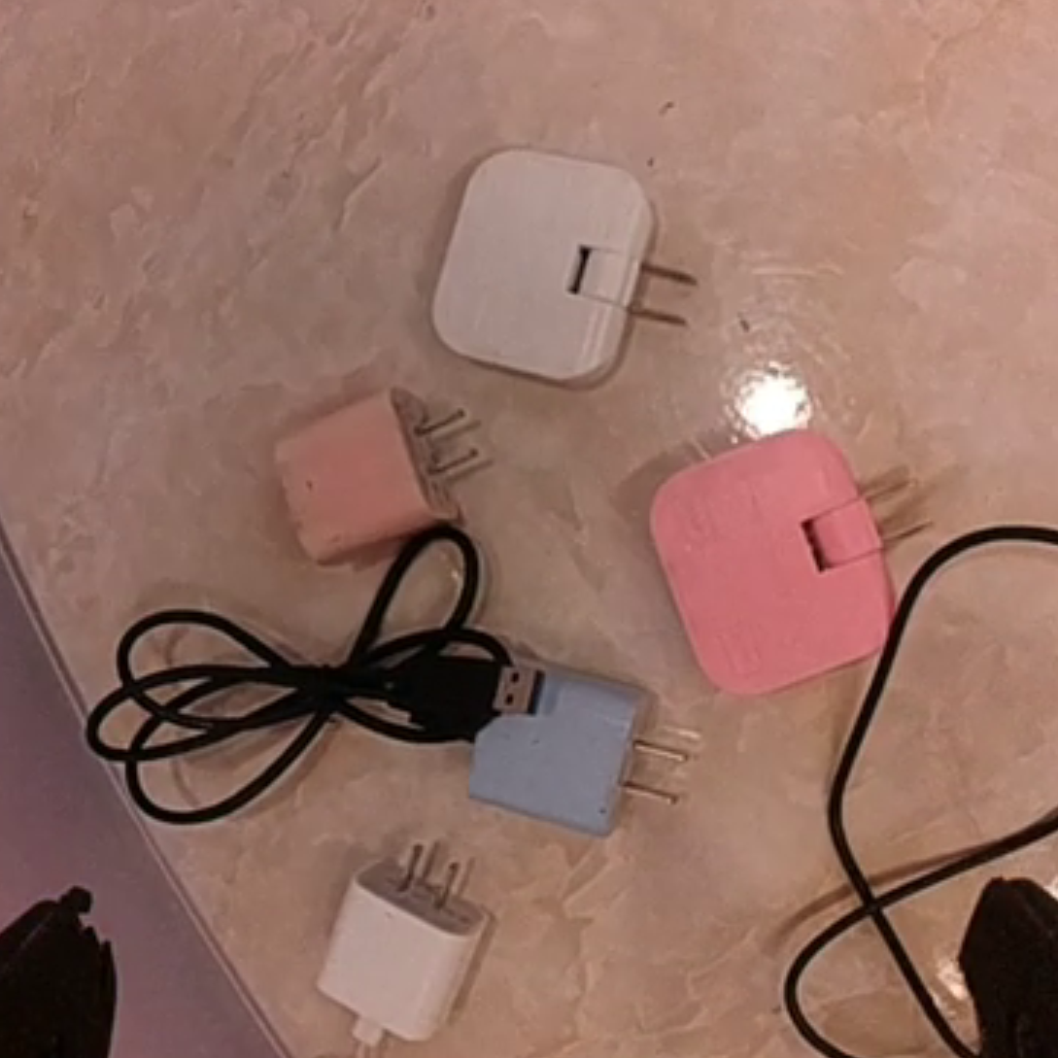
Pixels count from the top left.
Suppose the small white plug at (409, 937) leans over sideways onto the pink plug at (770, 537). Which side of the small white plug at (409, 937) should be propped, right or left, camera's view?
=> right
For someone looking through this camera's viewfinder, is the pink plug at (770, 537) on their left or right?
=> right
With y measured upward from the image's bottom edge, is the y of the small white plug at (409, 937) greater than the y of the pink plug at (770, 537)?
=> no
